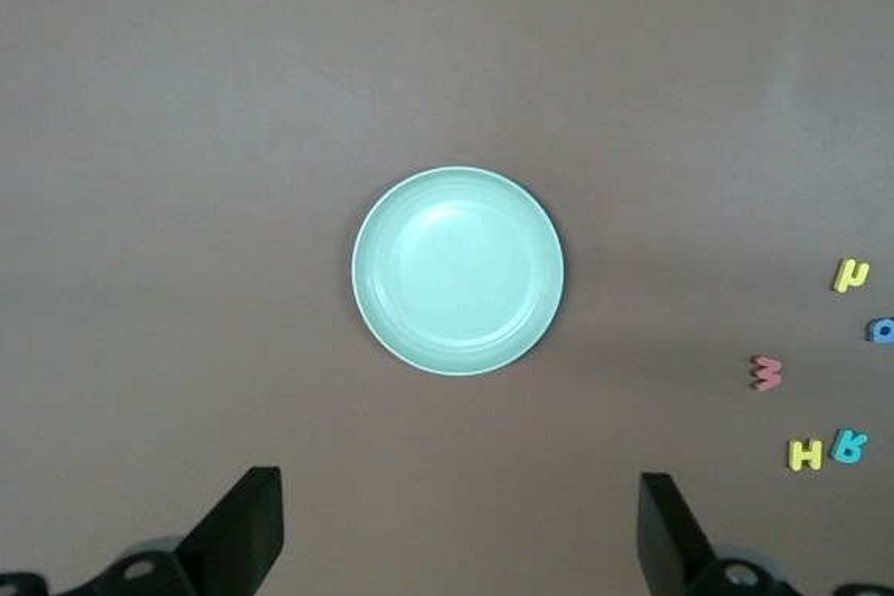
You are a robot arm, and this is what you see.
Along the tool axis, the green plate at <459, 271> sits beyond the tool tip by 43 centimeters.
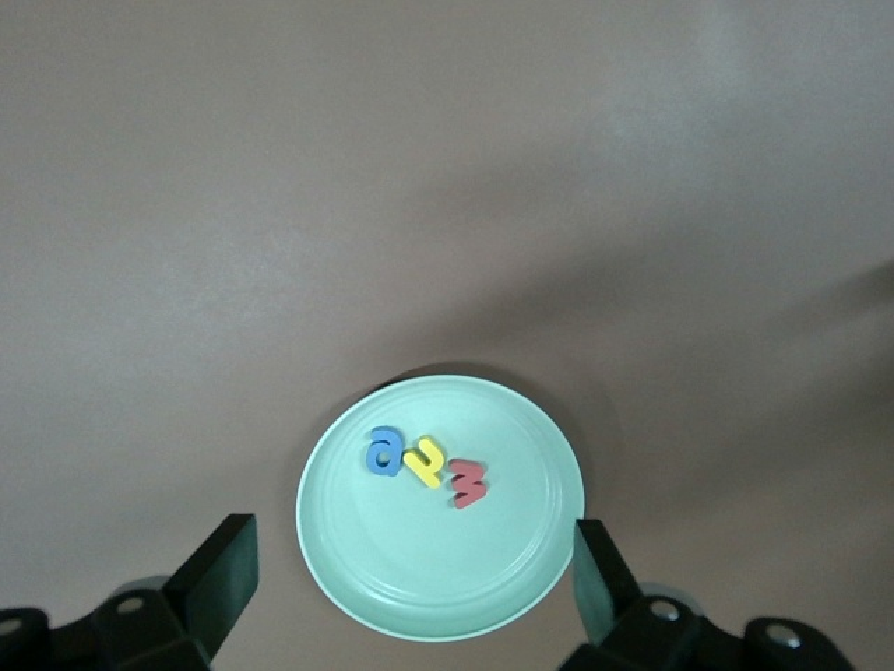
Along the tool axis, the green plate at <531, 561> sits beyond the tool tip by 22 centimeters.
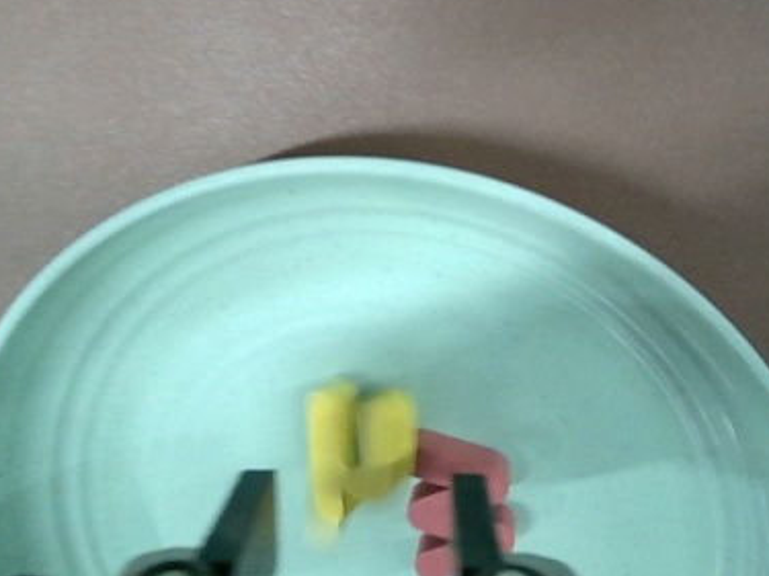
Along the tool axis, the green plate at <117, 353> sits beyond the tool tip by 3 centimeters.
